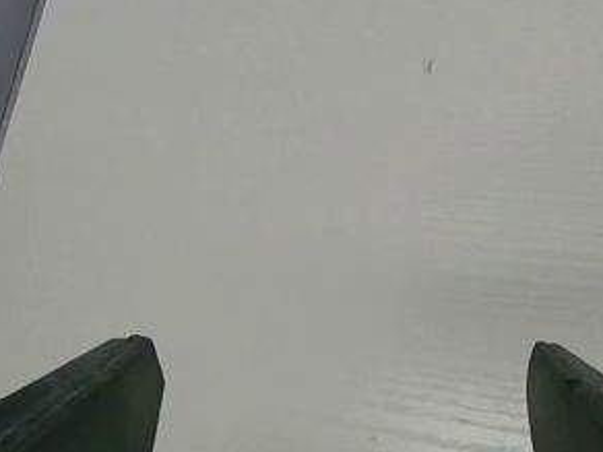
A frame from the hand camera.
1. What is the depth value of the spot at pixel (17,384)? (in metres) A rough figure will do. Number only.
0.33
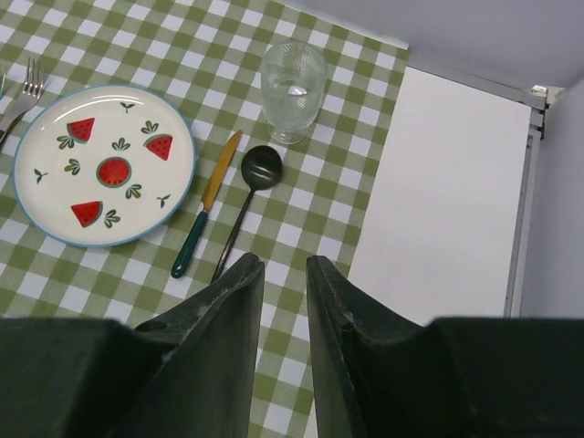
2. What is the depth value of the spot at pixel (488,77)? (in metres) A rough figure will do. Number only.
0.53
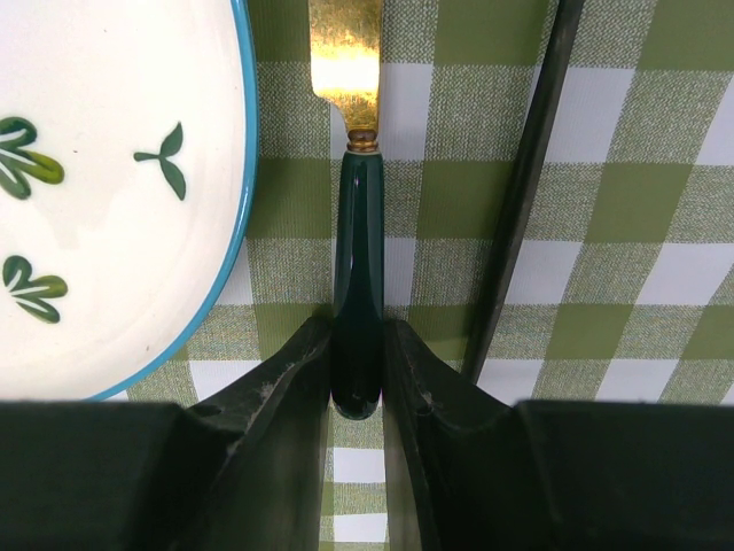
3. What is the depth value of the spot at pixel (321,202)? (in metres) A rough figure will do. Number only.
0.13
